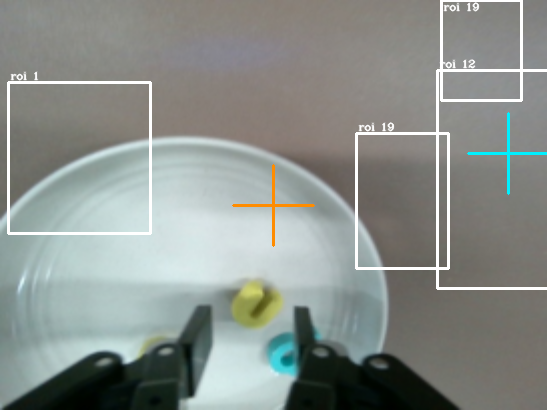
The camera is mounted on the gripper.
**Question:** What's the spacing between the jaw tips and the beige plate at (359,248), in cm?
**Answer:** 6.6 centimeters

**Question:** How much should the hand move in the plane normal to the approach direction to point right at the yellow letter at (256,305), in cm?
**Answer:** 0.0 centimeters right, 0.3 centimeters up

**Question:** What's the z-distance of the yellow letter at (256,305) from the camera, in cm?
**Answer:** 18.1 centimeters

